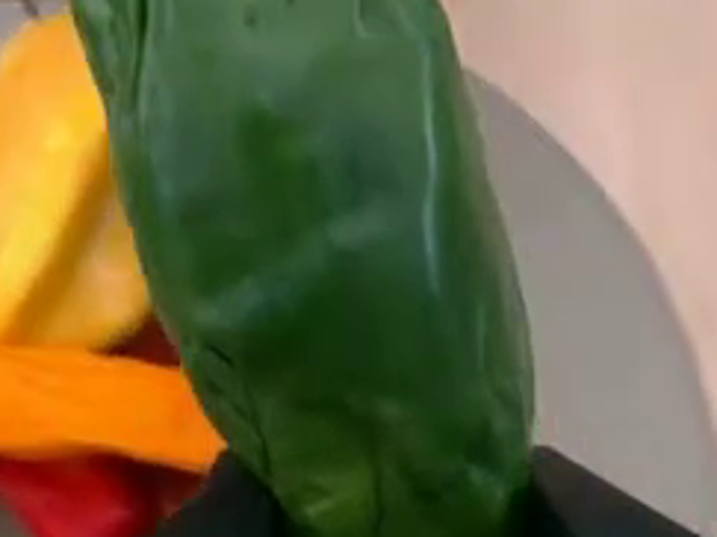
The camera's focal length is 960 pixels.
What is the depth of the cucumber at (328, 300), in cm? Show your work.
True span ≈ 3.2 cm
Endpoints: (176, 341), (509, 252)
Span in the image = √((509 − 176)² + (341 − 252)²) = 345 px
Distance from the camera = focal length × true span ÷ span in the image = 960 × 3.2 ÷ 345 = 8.9 cm
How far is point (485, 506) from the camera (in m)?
0.09
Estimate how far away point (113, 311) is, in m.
0.25
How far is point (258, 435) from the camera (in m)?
0.09
